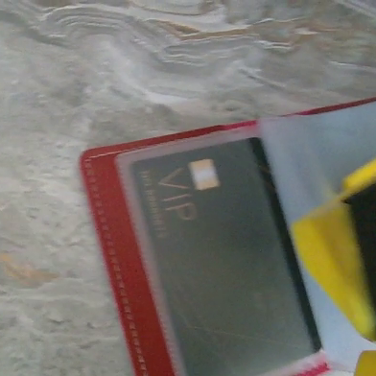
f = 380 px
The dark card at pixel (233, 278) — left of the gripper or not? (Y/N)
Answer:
N
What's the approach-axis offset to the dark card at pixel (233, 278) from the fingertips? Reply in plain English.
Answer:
Estimated 5 centimeters.
